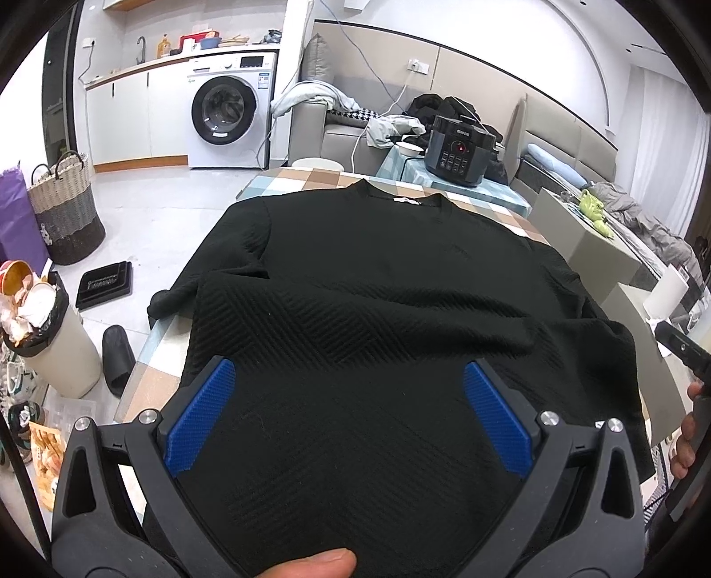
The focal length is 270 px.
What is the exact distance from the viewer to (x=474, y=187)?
3.981ft

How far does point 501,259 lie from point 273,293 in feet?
1.511

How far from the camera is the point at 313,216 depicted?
0.498 meters

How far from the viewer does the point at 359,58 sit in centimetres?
200.0

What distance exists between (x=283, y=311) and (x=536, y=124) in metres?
3.726

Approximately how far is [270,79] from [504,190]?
1717 millimetres

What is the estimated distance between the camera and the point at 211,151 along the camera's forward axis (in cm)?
181.5

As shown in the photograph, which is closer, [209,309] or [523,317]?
[209,309]

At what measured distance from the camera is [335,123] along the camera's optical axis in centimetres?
175.1

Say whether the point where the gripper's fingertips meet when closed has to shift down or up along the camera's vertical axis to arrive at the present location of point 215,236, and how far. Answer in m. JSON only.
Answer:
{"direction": "up", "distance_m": 0.110}

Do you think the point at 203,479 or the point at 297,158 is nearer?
the point at 203,479

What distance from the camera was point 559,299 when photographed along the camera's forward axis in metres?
0.452

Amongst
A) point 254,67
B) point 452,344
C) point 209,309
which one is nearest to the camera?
point 209,309

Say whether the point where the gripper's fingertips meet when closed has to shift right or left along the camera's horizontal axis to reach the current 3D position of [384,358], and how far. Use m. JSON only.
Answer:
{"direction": "right", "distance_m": 0.039}

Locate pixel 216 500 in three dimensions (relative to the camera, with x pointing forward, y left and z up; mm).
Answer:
(143, 99, -164)

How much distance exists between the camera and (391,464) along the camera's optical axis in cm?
19.9

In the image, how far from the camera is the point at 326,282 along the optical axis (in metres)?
0.362

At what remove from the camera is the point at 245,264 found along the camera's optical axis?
332 millimetres

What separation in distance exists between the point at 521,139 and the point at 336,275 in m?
3.423

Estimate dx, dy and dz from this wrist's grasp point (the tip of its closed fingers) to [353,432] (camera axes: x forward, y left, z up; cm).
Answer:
(8.7, -0.6, -9.4)

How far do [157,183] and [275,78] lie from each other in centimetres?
123.7

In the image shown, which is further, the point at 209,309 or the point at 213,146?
the point at 213,146

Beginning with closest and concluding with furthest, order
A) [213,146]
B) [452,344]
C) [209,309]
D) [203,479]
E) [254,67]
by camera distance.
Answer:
[203,479] < [209,309] < [452,344] < [254,67] < [213,146]

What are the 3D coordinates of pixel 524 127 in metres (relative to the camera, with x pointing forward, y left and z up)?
(2.388, -2.112, 1.877)

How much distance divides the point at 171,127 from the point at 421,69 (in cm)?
243.1

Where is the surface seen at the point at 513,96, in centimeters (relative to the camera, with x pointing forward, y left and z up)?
(222.2, -194.5, 220.8)

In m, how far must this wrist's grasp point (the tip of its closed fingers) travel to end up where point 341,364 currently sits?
0.145
